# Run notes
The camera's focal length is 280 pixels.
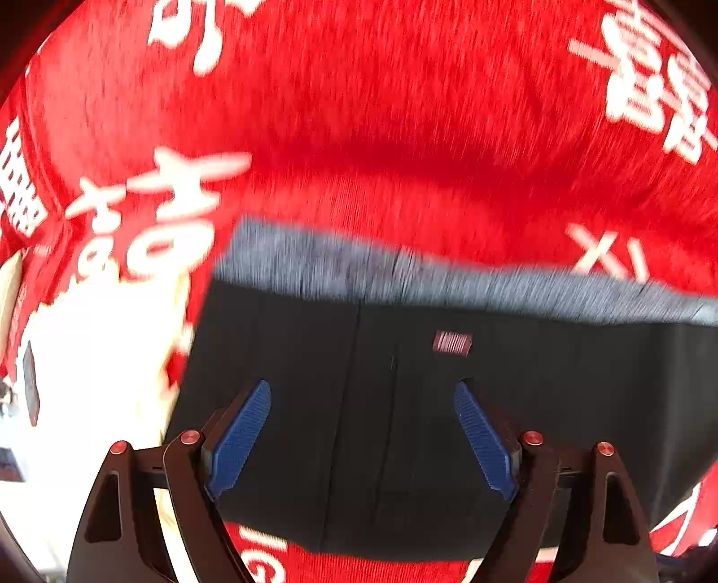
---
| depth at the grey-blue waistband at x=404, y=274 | 16 centimetres. |
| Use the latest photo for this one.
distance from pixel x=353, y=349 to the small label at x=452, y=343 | 6 centimetres. |
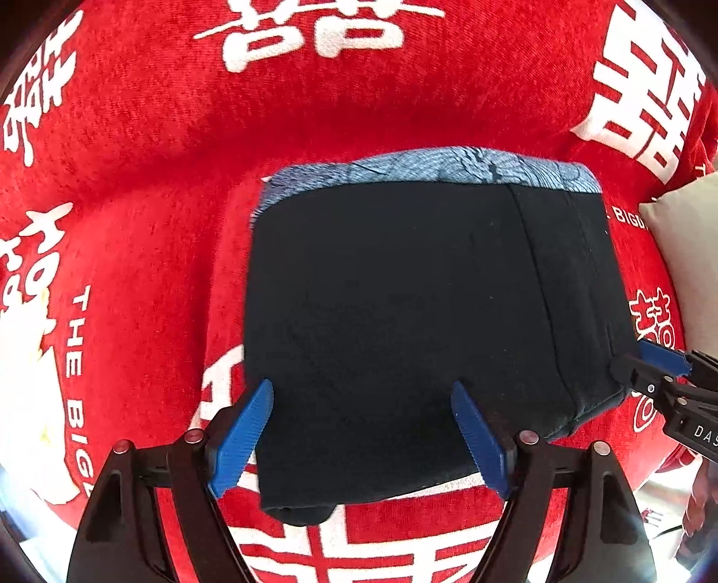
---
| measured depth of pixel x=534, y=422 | 11 centimetres. |
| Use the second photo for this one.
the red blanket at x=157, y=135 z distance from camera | 17 centimetres. |
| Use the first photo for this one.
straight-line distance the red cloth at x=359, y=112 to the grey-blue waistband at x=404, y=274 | 13 centimetres. |
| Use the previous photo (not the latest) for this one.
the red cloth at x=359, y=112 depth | 17 centimetres. |
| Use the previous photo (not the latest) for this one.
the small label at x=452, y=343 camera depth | 15 centimetres. |
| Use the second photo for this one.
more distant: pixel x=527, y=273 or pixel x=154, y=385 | Pixel x=154, y=385. |
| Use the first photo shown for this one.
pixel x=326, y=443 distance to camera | 13 centimetres. |
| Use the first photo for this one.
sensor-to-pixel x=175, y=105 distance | 17 centimetres. |
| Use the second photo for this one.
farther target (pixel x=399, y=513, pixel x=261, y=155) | Pixel x=261, y=155. |
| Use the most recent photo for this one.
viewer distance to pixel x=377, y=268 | 14 centimetres. |
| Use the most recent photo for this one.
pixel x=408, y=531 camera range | 16 centimetres. |
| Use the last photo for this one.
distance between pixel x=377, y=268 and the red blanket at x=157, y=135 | 25 centimetres. |
